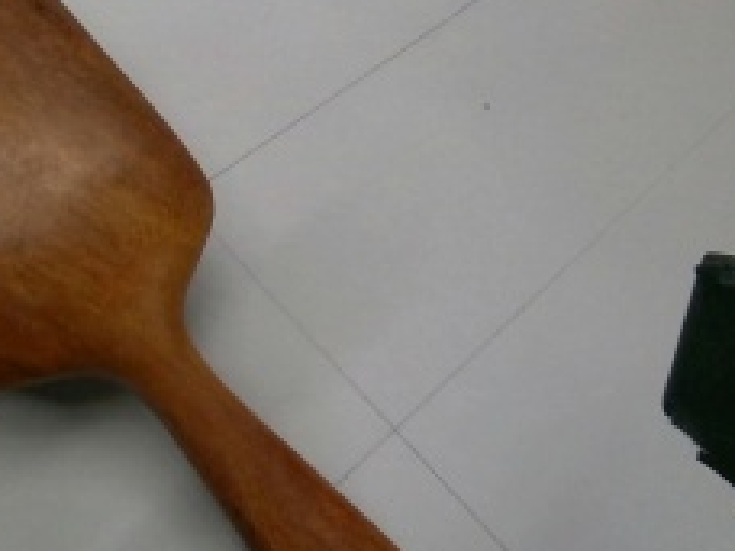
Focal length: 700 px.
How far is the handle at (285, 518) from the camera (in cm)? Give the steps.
True span: about 2.2 cm
Endpoints: (252, 546), (327, 485)
Span in pixels = sqrt((327 - 252)^2 + (546 - 485)^2) = 97 px
Depth = focal length * true span / span in pixels = 700 * 2.2 / 97 = 15.9 cm
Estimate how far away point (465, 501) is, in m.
0.187
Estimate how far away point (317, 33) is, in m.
0.236
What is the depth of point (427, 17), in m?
0.244
